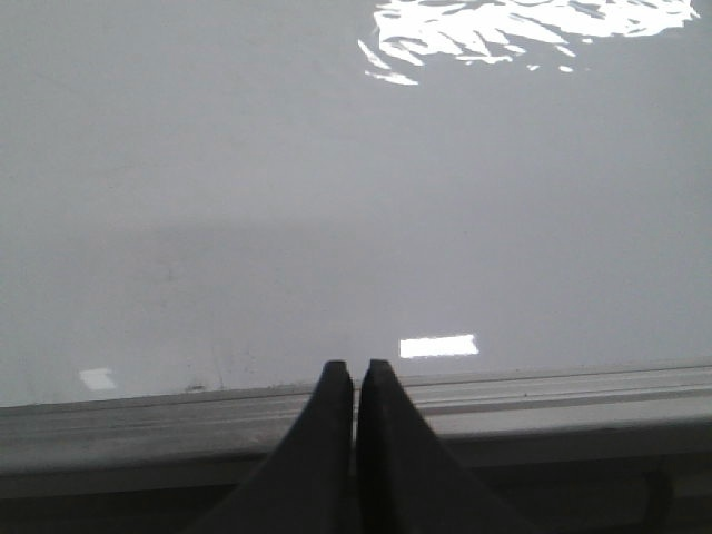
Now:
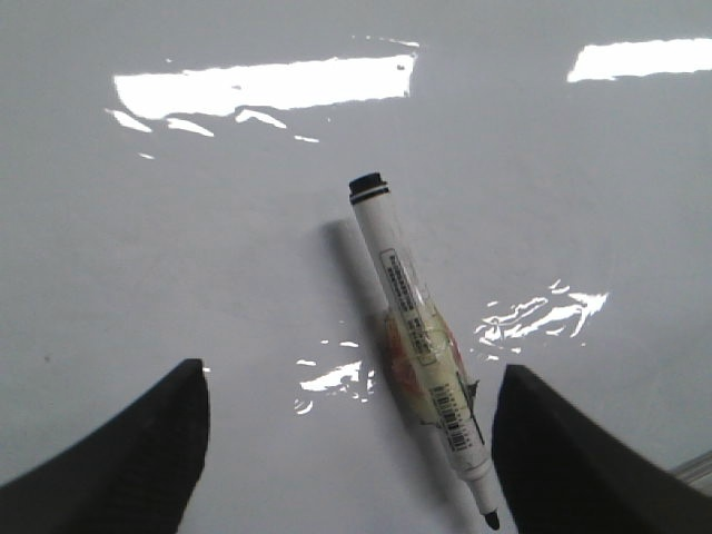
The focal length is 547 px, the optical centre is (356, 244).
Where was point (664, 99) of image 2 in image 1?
out of view
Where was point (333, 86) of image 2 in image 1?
out of view
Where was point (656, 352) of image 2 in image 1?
out of view
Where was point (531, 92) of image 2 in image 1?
out of view
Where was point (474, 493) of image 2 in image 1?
out of view
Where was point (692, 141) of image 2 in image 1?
out of view
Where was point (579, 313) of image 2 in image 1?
out of view
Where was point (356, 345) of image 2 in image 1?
out of view
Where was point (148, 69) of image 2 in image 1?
out of view
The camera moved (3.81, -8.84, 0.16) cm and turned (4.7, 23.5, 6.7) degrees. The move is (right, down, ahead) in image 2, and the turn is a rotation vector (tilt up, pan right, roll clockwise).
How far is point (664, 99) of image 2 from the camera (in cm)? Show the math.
In image 1: out of view, so can't triangulate
Depth: about 30.4 cm
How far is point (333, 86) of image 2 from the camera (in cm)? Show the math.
In image 1: out of view, so can't triangulate
Depth: about 22.6 cm
